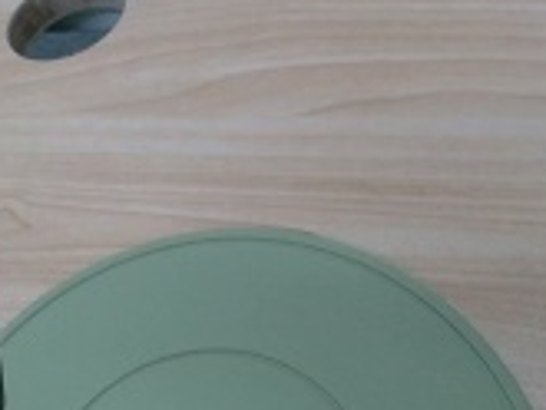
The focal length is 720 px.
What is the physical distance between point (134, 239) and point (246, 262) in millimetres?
39

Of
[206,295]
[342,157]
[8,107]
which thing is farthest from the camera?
[8,107]

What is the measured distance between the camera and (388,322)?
0.18 m

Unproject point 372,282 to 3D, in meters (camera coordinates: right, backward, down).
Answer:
(0.026, -0.189, 0.020)

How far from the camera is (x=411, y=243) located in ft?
0.65

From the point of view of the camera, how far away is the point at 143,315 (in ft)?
0.64

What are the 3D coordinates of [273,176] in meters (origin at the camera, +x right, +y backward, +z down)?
(0.000, -0.220, -0.008)

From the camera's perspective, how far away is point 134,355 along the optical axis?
0.616 ft

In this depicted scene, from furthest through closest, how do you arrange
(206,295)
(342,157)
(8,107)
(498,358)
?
(8,107)
(342,157)
(206,295)
(498,358)

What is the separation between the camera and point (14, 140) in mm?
249

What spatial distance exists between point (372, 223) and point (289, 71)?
0.07m

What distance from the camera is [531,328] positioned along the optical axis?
179mm

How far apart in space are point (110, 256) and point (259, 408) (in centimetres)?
6.5

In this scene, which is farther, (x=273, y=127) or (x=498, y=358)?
(x=273, y=127)

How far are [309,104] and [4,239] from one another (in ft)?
0.35

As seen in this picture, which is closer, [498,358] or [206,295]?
[498,358]

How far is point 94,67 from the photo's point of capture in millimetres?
263

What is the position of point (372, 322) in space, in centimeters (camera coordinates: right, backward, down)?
(2.5, -18.2, 3.0)

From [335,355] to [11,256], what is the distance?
4.24 inches

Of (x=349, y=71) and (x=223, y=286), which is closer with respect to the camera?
(x=223, y=286)

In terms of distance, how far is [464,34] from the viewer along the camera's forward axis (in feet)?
0.79

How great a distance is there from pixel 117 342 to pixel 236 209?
53mm

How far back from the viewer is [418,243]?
7.83 inches
